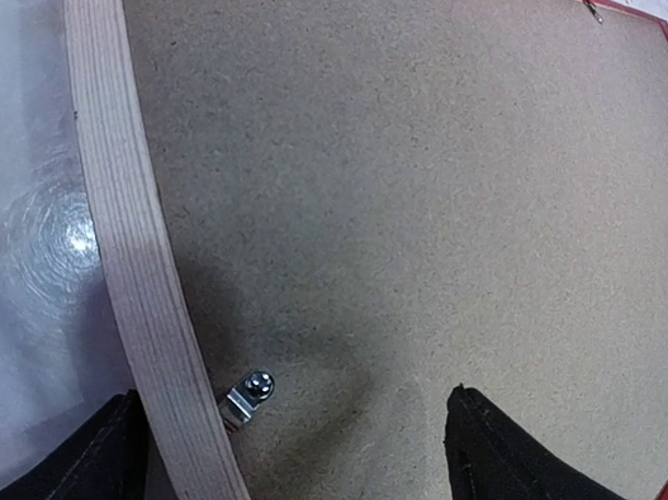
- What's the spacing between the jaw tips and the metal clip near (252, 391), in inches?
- 0.5in.
